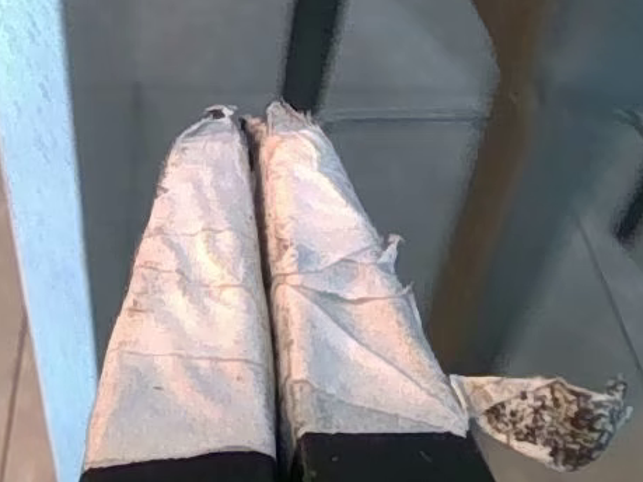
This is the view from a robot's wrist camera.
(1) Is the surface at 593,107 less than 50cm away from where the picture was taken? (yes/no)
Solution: Yes.
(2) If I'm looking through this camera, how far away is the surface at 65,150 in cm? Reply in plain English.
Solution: It's roughly 43.6cm from the lens.
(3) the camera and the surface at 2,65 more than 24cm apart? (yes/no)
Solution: Yes.
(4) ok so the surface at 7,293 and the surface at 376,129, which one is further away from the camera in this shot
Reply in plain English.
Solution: The surface at 376,129 is more distant.
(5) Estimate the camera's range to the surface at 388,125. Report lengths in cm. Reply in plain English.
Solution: 111.5cm or so.
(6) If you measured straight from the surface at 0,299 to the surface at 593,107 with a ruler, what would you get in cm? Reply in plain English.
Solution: Somewhere around 68.4cm.
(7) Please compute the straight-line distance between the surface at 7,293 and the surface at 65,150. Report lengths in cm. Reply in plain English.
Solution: Around 49.7cm.
